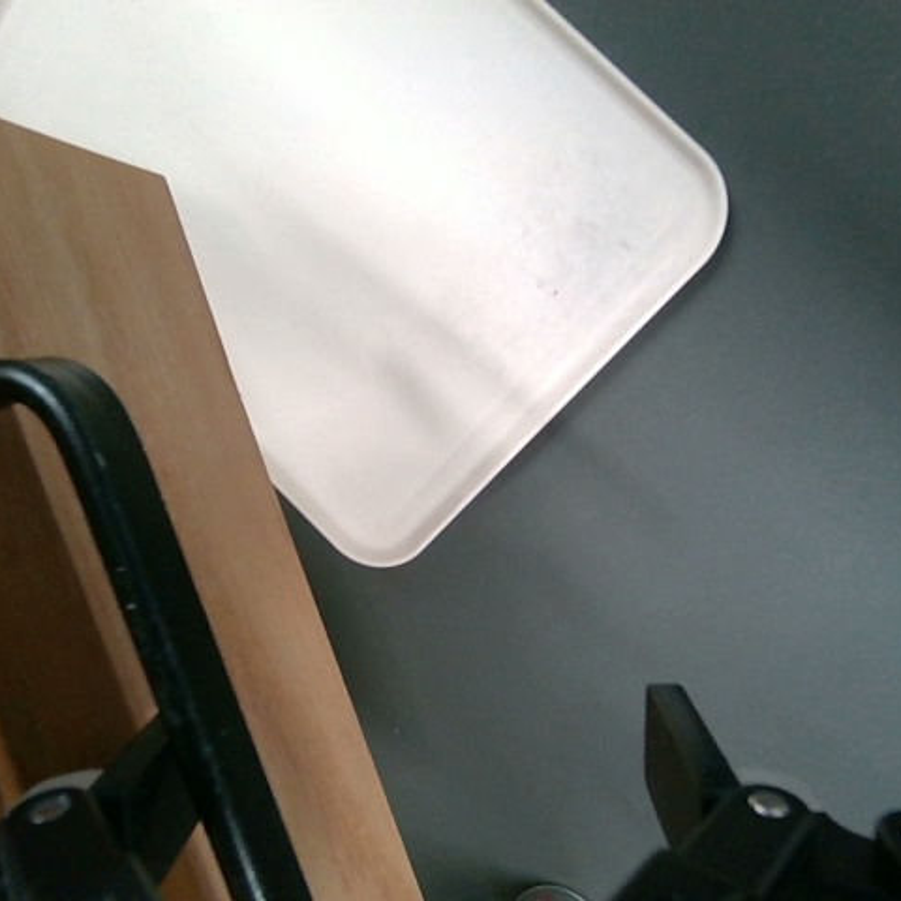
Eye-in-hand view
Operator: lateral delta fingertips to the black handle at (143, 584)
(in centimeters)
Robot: 4.1 left
